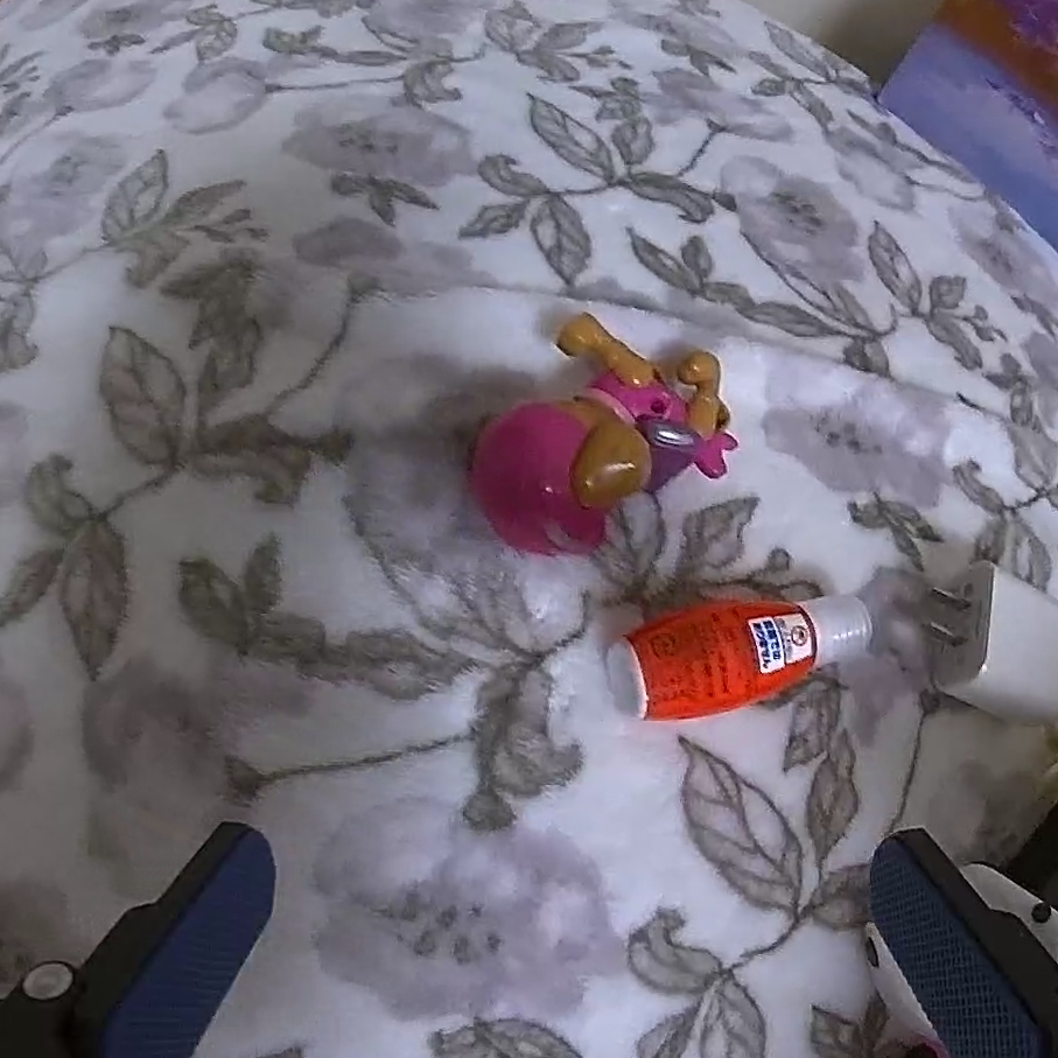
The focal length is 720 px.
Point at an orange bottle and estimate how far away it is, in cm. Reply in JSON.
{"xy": [717, 664], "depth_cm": 17.1}
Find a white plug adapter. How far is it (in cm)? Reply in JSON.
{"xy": [1015, 654], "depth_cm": 18.6}
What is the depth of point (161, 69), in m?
0.212
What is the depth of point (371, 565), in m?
0.178
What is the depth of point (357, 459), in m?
0.184
